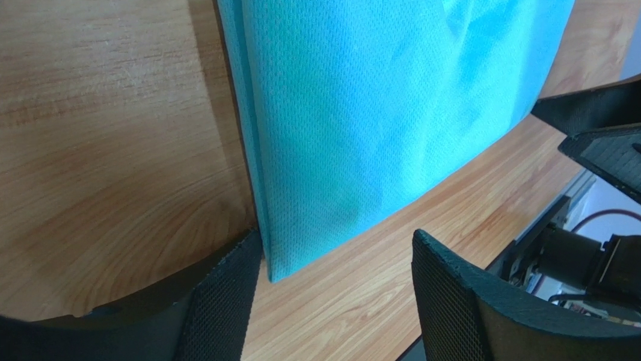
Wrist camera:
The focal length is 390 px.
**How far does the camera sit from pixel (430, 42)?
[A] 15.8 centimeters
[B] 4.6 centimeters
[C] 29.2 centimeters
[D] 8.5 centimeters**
A

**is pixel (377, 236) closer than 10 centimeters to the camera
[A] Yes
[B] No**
B

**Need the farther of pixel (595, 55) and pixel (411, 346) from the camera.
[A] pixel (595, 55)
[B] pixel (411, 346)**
A

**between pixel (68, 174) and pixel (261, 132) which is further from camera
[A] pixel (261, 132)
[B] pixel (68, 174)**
A

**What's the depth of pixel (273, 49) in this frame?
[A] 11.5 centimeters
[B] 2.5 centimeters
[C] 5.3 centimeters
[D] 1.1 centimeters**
A

